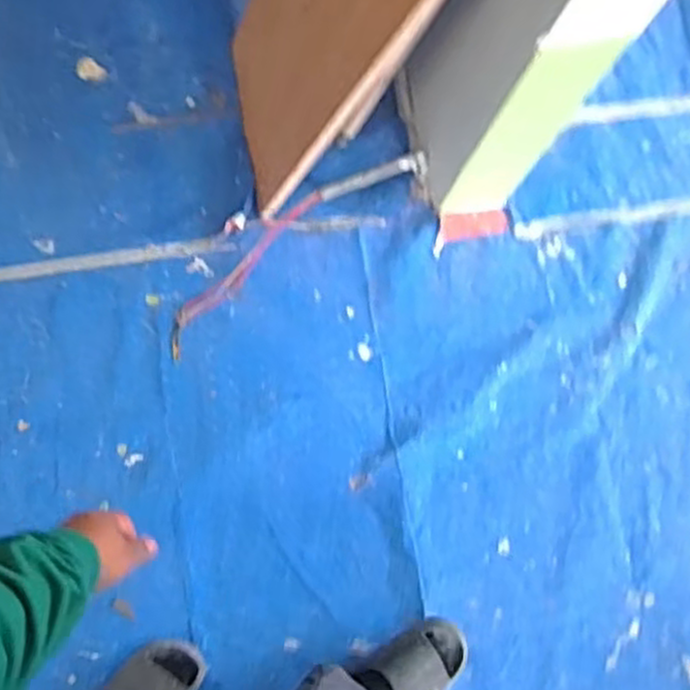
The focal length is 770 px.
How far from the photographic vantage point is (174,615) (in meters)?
1.32

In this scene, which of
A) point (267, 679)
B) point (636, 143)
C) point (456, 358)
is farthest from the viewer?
point (636, 143)

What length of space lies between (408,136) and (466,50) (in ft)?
0.83

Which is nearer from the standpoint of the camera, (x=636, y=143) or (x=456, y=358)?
(x=456, y=358)

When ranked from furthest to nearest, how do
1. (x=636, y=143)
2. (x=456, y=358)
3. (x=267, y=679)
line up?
(x=636, y=143)
(x=456, y=358)
(x=267, y=679)

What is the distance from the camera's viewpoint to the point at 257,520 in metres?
1.38

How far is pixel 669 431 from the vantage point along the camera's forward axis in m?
1.55

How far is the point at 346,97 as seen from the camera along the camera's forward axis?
1.23 meters

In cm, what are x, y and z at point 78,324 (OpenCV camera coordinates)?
(-50.7, -3.6, 141.0)

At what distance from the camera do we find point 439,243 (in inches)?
62.26

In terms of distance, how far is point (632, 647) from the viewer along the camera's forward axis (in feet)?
4.63

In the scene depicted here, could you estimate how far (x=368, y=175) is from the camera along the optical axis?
1.56m

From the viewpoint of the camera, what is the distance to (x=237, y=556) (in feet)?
4.47

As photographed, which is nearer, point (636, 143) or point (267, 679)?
point (267, 679)

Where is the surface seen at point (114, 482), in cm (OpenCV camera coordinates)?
(-42.6, 25.4, 135.3)

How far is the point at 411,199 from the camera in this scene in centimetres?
158.3

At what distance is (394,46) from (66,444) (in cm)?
85.1

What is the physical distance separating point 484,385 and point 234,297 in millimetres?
498

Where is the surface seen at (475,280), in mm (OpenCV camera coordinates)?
(237, -114, 1575)

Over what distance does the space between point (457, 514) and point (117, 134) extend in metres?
0.99

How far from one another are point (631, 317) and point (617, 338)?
5.3 centimetres

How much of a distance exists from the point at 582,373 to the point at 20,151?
46.07 inches
